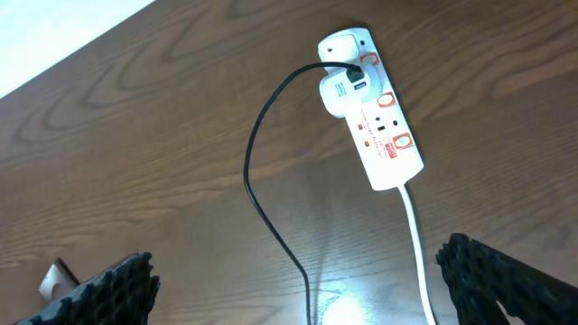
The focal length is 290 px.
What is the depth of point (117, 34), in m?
0.521
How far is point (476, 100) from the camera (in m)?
0.347
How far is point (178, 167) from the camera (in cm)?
47.6
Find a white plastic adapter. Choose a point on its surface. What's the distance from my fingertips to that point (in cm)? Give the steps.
Where the fingertips would meet: pixel (285, 268), depth ~ 9.5 cm
White plastic adapter: pixel (359, 100), depth ~ 33.3 cm
Forward = object depth - fingertip depth = 33.3 - 9.5 = 23.8 cm
Right of the fingertips ~ 8.4 cm
Down from the fingertips ~ -10.4 cm
Distance = sqrt(forward**2 + right**2 + down**2) = sqrt(23.8**2 + 8.4**2 + (-10.4)**2) = 27.3 cm
